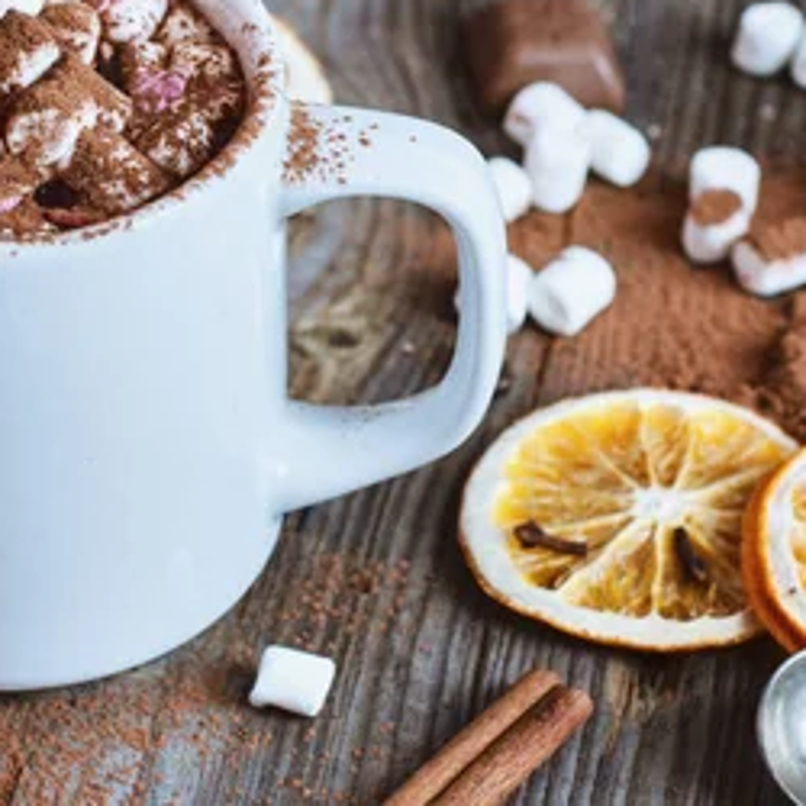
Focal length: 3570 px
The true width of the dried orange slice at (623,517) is 55 mm.
